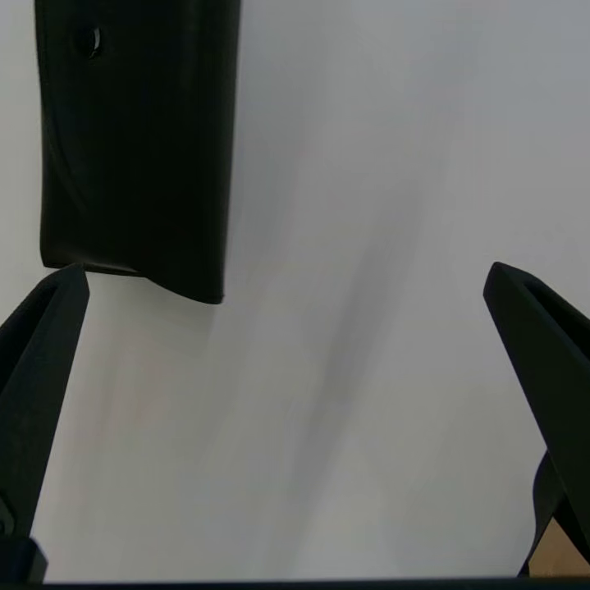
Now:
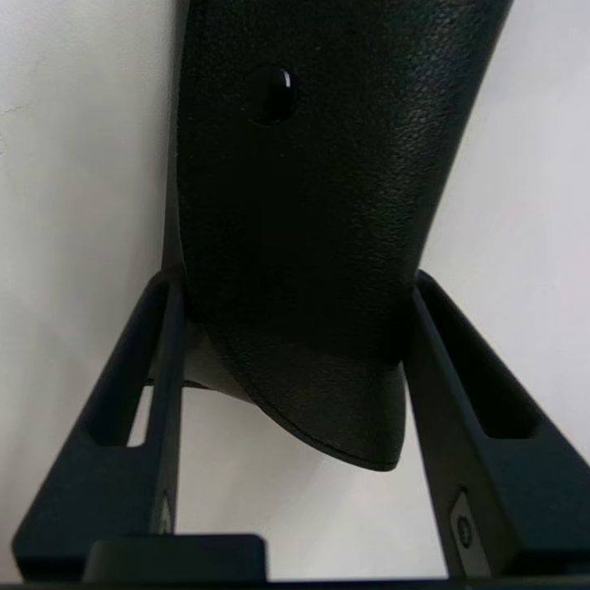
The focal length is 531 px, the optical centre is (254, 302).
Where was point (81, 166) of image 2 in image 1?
[12, 117]
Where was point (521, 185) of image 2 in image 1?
[332, 107]
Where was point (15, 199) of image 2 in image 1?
out of view
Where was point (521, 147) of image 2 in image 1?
[324, 79]
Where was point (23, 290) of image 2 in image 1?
out of view
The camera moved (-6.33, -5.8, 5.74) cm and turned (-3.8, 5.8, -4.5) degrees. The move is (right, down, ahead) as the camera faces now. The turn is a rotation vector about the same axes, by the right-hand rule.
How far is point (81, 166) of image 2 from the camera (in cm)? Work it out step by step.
Same point in image 1: (12, 117)
Lens distortion: small
With the camera's turn undone = (12, 117) rotated by (3.8, -5.8, 4.5) degrees = (-46, 43)
Disparity in x = -46 - 81 = -127 px
Pixels from centre = -46 - 254 = -300 px
Depth = (focal length × move right - pixels from centre × move ahead) / disparity = (531 × (-6.33) - (-300) × 5.74) / (-127) = (-3361.23 - (-1722)) / (-127) = -1639.23 / (-127) = 12.9 cm
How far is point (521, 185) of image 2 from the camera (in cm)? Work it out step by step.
Same point in image 1: (332, 107)
Lens distortion: small
With the camera's turn undone = (332, 107) rotated by (3.8, -5.8, 4.5) degrees = (296, 73)
Disparity in x = 296 - 521 = -225 px
Pixels from centre = 296 - 254 = 42 px
Depth = (focal length × move right - pixels from centre × move ahead) / disparity = (531 × (-6.33) - 42 × 5.74) / (-225) = (-3361.23 - 241.08) / (-225) = -3602.31 / (-225) = 16.0 cm
